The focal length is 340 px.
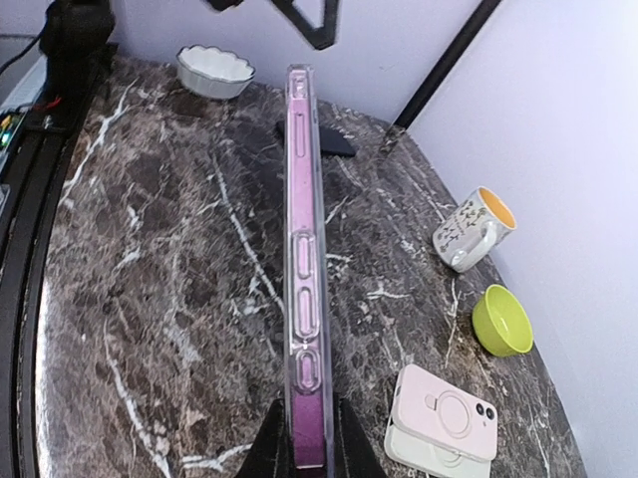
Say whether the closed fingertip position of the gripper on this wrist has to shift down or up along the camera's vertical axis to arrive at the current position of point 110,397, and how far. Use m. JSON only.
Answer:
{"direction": "down", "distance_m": 0.066}

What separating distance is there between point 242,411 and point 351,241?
0.263 m

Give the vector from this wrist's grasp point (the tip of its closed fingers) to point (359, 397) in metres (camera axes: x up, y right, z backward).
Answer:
(-0.101, 0.048, -0.210)

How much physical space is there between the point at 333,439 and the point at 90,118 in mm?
466

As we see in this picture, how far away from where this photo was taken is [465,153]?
724 millimetres

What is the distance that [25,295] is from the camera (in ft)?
0.713

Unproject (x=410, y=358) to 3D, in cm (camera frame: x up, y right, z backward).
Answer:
(-13.5, 11.5, -36.3)

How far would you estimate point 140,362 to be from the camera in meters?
0.234

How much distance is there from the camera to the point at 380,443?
279 mm

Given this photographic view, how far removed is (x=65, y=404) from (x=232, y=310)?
17.0cm

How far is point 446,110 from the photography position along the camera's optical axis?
0.771 m

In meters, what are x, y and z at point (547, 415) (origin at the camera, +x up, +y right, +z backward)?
(-0.283, 0.383, -0.405)

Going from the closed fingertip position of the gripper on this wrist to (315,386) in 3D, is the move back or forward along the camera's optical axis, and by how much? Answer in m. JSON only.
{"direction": "back", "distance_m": 0.023}

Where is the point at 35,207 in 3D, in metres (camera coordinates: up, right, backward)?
(0.031, -0.269, -0.260)

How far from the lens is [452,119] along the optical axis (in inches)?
29.67

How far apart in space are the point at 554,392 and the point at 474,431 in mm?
298

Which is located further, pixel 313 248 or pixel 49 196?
pixel 49 196

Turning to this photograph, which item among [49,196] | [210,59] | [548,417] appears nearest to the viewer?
[49,196]

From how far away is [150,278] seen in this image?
11.19 inches

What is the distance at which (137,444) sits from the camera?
19.4 centimetres

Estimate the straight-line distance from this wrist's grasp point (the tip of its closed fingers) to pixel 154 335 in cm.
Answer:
20.7

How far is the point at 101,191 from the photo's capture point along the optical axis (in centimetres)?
31.2

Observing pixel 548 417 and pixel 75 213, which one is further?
pixel 548 417

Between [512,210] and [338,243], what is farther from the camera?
[512,210]

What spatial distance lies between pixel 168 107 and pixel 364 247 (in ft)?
1.149

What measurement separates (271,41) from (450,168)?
1.631ft

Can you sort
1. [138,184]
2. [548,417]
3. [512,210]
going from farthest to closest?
1. [512,210]
2. [548,417]
3. [138,184]
